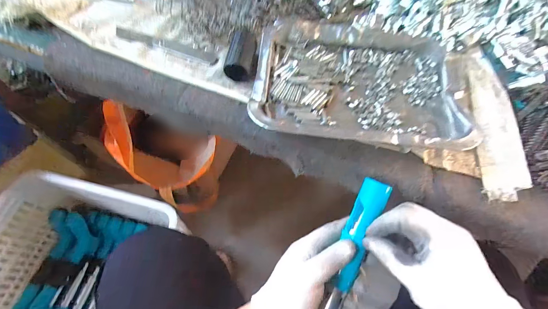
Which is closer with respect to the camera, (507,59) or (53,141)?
(507,59)

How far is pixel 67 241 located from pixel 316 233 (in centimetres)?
72.6

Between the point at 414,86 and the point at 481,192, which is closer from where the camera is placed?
the point at 481,192

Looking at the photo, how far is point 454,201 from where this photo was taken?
290 mm

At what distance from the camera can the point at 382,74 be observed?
14.17 inches

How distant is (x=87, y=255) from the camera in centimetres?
71.1

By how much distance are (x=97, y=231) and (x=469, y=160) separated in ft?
2.703

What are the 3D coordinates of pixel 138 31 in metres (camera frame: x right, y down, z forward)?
(-0.191, -0.173, 0.380)

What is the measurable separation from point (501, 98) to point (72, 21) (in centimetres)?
58.3

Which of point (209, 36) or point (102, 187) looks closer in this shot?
point (209, 36)

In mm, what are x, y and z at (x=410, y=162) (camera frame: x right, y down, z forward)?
(155, 9, 306)

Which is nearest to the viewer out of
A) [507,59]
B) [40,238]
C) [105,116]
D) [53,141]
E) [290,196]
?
[507,59]

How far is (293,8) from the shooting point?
389 millimetres

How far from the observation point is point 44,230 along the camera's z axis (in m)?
0.665

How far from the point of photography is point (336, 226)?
1.002ft

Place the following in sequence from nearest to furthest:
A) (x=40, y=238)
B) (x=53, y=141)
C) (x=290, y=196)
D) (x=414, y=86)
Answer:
(x=414, y=86)
(x=40, y=238)
(x=53, y=141)
(x=290, y=196)

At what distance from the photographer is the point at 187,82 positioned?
0.341 m

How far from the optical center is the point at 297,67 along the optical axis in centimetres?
34.7

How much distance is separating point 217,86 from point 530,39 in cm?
48.5

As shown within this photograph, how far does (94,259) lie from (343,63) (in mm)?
784

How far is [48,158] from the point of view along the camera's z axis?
737 millimetres

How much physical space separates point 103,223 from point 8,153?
0.887 ft

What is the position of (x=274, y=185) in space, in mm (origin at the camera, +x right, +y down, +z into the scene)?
(1, 111, 964)
